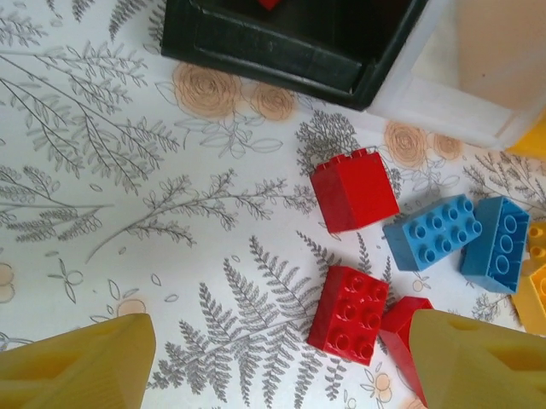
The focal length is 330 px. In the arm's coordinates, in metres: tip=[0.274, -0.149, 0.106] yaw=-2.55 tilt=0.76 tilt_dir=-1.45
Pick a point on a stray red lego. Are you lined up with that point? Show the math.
Stray red lego: pixel (397, 319)
Going straight down, the gripper lands at: (214, 303)
Error right in the picture: about 0.106 m
Error up in the picture: about -0.013 m
Picture right, in the arm's axes = (cos(yaw), sin(yaw)) = (cos(-2.55), sin(-2.55)) = (-0.830, -0.558)
Picture up, in the arm's axes = (-sin(yaw), cos(yaw)) = (0.558, -0.830)
Move = error right * picture right + error up * picture up = 0.106 * (-0.830, -0.558) + (-0.013) * (0.558, -0.830) = (-0.095, -0.048) m
Goal = tip + move = (0.274, -0.149) + (-0.095, -0.048) = (0.179, -0.197) m
Distance to move = sqrt((-0.095)^2 + (-0.048)^2) = 0.106 m
Lined up (within 0.02 m)? 0.106 >= 0.02, so no
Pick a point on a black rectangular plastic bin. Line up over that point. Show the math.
Black rectangular plastic bin: pixel (330, 50)
Going straight down, the gripper lands at: (214, 303)
Error right in the picture: about 0.049 m
Error up in the picture: about 0.131 m
Picture right, in the arm's axes = (cos(yaw), sin(yaw)) = (cos(-2.55), sin(-2.55)) = (-0.830, -0.558)
Picture up, in the arm's axes = (-sin(yaw), cos(yaw)) = (0.558, -0.830)
Move = error right * picture right + error up * picture up = 0.049 * (-0.830, -0.558) + 0.131 * (0.558, -0.830) = (0.032, -0.136) m
Goal = tip + move = (0.274, -0.149) + (0.032, -0.136) = (0.306, -0.285) m
Distance to move = sqrt(0.032^2 + (-0.136)^2) = 0.140 m
Lined up to begin with (within 0.02 m)? 0.140 >= 0.02, so no
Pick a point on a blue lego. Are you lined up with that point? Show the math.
Blue lego: pixel (421, 239)
Going straight down, the gripper lands at: (214, 303)
Error right in the picture: about 0.123 m
Error up in the picture: about 0.034 m
Picture right, in the arm's axes = (cos(yaw), sin(yaw)) = (cos(-2.55), sin(-2.55)) = (-0.830, -0.558)
Picture up, in the arm's axes = (-sin(yaw), cos(yaw)) = (0.558, -0.830)
Move = error right * picture right + error up * picture up = 0.123 * (-0.830, -0.558) + 0.034 * (0.558, -0.830) = (-0.083, -0.097) m
Goal = tip + move = (0.274, -0.149) + (-0.083, -0.097) = (0.191, -0.246) m
Distance to move = sqrt((-0.083)^2 + (-0.097)^2) = 0.128 m
Lined up (within 0.02 m)? 0.128 >= 0.02, so no
